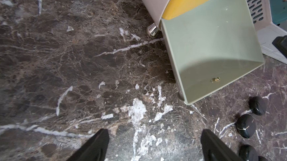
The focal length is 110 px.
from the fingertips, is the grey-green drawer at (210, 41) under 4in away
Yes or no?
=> no
